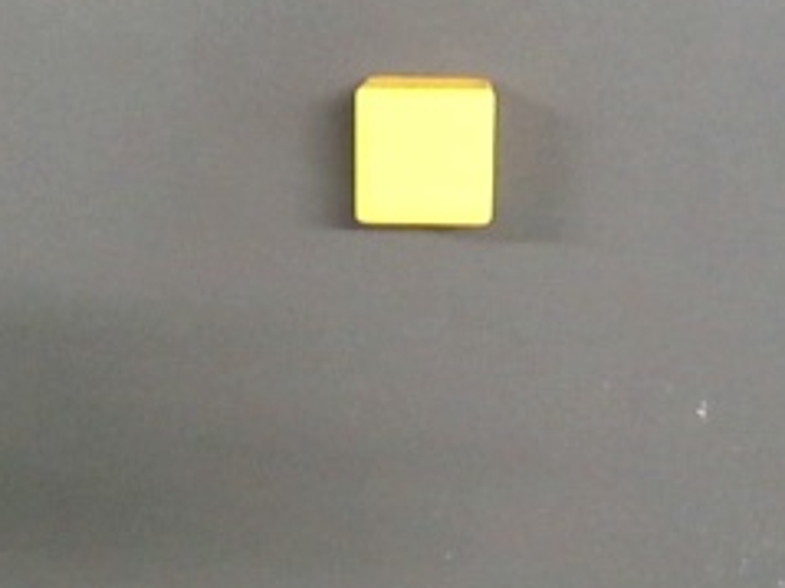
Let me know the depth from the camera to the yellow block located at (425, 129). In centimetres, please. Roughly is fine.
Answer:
around 46 cm
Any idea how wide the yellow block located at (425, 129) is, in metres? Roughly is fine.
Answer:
around 0.05 m
